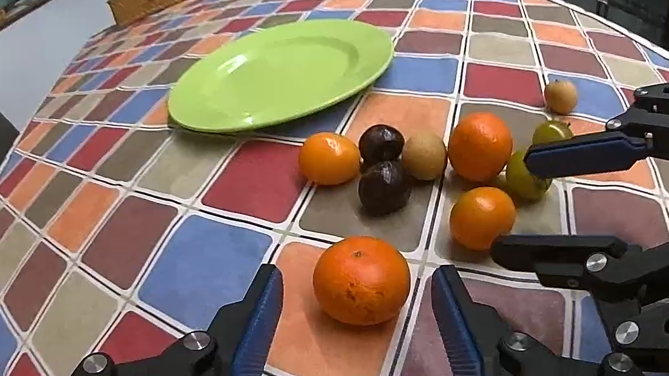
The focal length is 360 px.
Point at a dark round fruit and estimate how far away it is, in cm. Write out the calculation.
Position in the image: (385, 185)
Edge pixels: (358, 195), (410, 180)
Apparent size = sqrt((410 - 358)**2 + (195 - 180)**2) = 54 px
True size ~ 2.9 cm
Distance = focal length * true size / apparent size = 360 * 2.9 / 54 = 19.3 cm
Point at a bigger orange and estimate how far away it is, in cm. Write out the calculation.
Position in the image: (362, 275)
Edge pixels: (313, 280), (409, 280)
Apparent size = 409 - 313 = 96 px
True size ~ 3.9 cm
Distance = focal length * true size / apparent size = 360 * 3.9 / 96 = 14.6 cm
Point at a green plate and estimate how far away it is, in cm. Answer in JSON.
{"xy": [280, 73], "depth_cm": 33.7}
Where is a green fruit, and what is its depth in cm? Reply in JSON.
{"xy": [522, 182], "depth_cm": 18.0}
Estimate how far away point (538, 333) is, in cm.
13.5
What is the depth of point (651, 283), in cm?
7.6
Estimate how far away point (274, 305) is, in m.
0.10
